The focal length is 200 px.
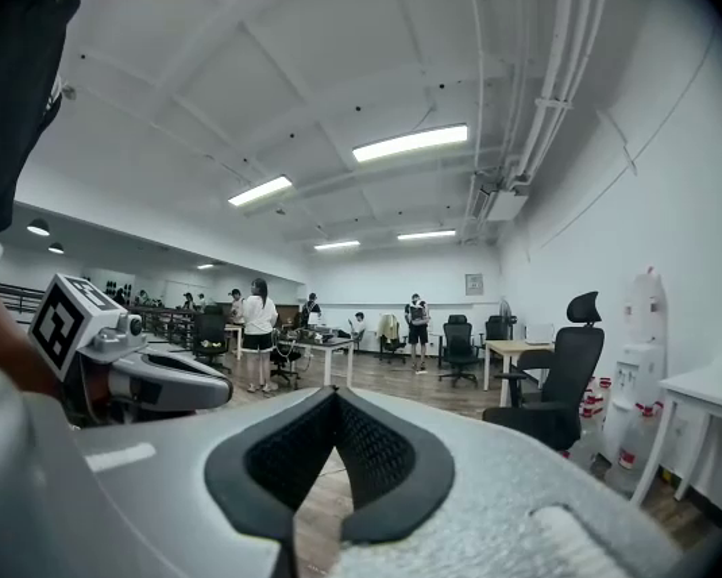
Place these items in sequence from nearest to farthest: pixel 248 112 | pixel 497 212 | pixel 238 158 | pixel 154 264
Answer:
pixel 248 112 < pixel 238 158 < pixel 497 212 < pixel 154 264

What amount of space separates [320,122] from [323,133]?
18.8 centimetres

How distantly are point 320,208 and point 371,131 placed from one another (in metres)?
2.12

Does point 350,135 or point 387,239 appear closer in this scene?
point 350,135

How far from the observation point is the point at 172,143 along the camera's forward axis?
1.86 meters

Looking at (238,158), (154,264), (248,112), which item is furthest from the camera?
(154,264)

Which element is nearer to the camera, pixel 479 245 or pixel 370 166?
pixel 370 166

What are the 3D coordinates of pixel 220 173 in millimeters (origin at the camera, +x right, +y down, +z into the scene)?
(-2391, -2043, 2772)

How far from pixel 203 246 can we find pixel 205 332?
1700 millimetres

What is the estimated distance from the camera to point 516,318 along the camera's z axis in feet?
10.92

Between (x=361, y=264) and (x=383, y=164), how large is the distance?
3.24 meters

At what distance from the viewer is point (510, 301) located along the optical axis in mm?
3895

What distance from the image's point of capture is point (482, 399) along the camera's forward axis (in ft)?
7.67

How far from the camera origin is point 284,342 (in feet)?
8.16

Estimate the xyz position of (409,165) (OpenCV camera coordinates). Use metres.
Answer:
(0.781, -1.891, 2.861)

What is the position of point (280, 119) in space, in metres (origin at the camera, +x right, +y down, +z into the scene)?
(-0.999, -2.241, 2.083)

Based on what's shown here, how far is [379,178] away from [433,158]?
0.88 m

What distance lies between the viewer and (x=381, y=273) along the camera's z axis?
560.6 centimetres

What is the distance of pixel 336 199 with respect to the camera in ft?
12.64

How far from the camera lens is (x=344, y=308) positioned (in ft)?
19.24

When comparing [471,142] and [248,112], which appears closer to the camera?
[248,112]

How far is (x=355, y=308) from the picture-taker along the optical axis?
18.897ft

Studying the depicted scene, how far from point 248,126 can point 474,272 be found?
17.726 feet
